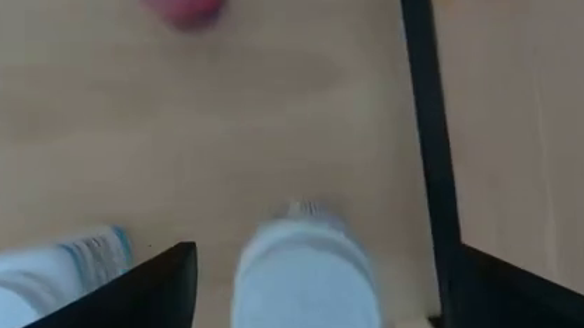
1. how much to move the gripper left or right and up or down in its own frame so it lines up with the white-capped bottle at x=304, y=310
0.5 cm to the left; 2.4 cm down
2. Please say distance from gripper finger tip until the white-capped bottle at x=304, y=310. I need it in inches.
1 inch
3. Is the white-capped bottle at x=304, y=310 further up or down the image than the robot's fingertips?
down
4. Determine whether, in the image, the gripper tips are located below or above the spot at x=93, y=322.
above
